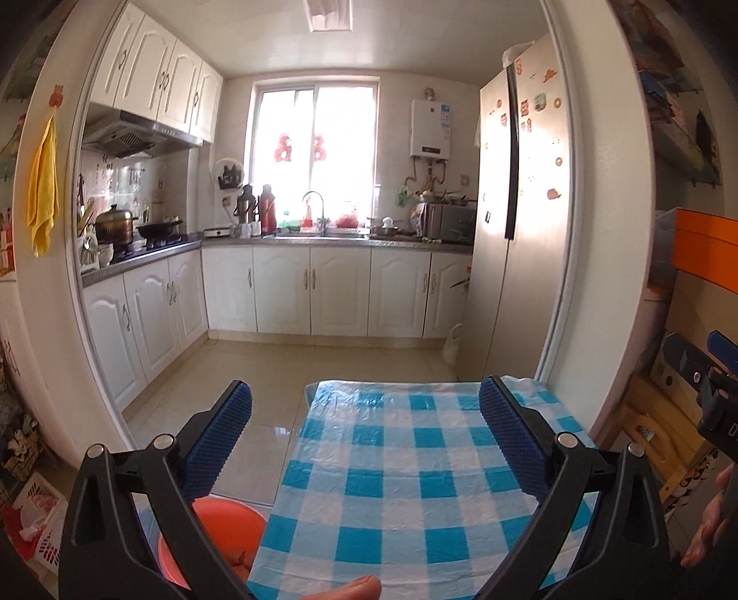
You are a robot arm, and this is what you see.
- How much further from the lens than the blue-and-white checked worktop located at <415, 484> is the spot at <144, 401>? No need to be exact. Tell me briefly.
- 0.77 m, approximately.
- For the orange bucket located at <226, 517> and the spot at <156, 116>, whose distance to the camera is larger? Answer in a sentence.
- The spot at <156, 116> is deeper.
- From this vantage point, how far off is the spot at <136, 327>? No need to be exact. Tell me briefly.
- Maybe 1.11 m.
- Is the spot at <357, 417> or is the spot at <398, 536> the farther one from the camera? Answer in a sentence.
- It's the spot at <357, 417>.
- Based on this photo, what's the distance between the blue-and-white checked worktop located at <415, 484> and the spot at <136, 327>? No need to be exact. Answer in a sentence.
- It's about 1.48 m.
- Which one is closer to the lens, the spot at <465, 277> or the spot at <284, 489>, in this image? Tell me briefly.
- Should be the spot at <284, 489>.
